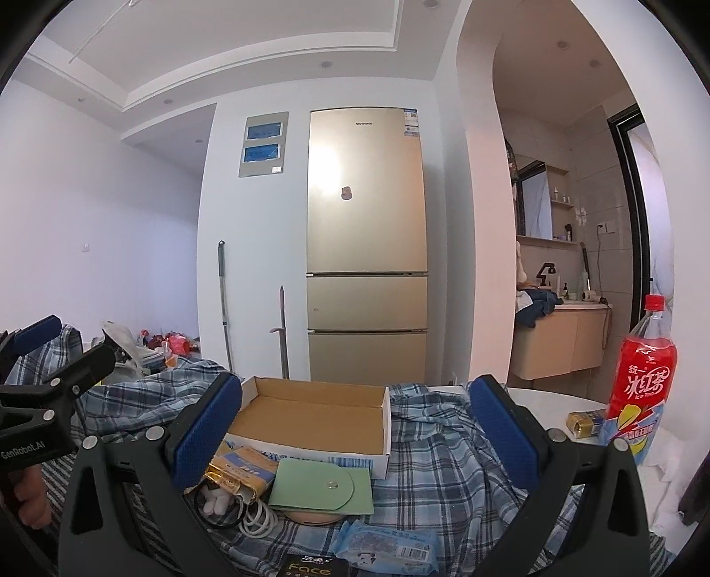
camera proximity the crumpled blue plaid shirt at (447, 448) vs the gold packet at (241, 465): The gold packet.
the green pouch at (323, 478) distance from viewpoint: 9.0 inches.
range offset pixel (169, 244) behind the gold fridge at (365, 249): 65.0 inches.
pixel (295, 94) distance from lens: 62.6 inches.
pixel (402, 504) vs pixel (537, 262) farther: Pixel (537, 262).
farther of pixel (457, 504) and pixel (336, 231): Pixel (336, 231).
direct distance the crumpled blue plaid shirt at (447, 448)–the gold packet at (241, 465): 9.9 inches.
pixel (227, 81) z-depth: 56.6 inches.
